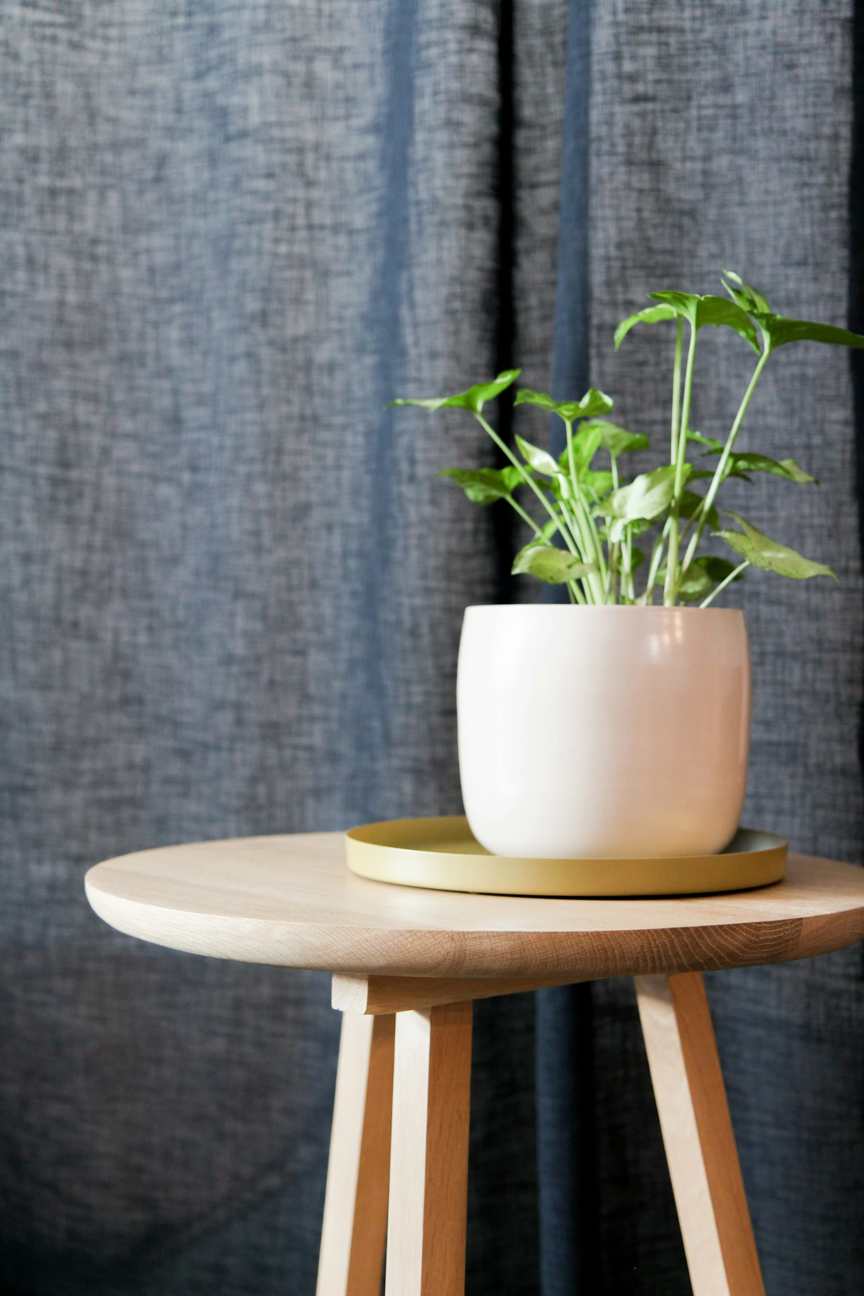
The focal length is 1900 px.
Prompt: With the gripper opened to 0.08m, will the white ceramic pot fit between the fingers? True or false?
Response: false

Prompt: From this vantage point, how far off is the green leaf seen at [466, 397]?
Response: ~0.970m

Prompt: Report the longest visible dimension of the gold tray seen at [548, 878].
Response: ~0.201m

Prompt: How long would the green leaf seen at [466, 397] be if I held it up to a ruler?
Response: ~0.068m

